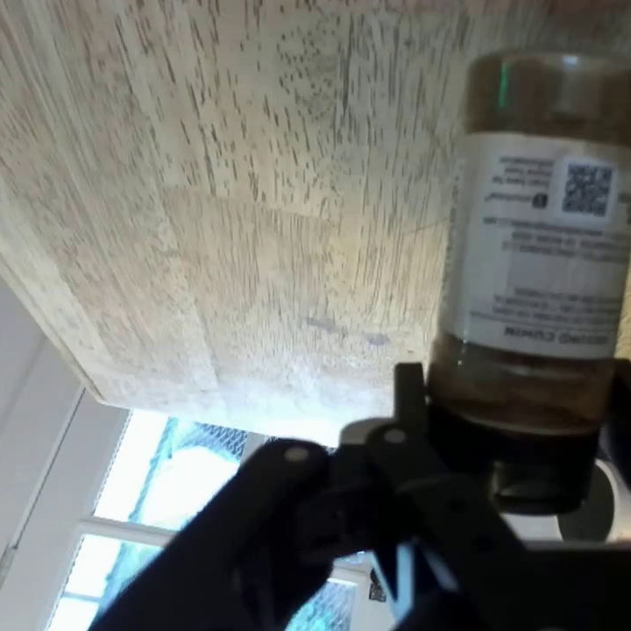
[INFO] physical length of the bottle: 0.079 m
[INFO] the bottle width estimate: 0.039 m
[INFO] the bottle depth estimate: 0.128 m
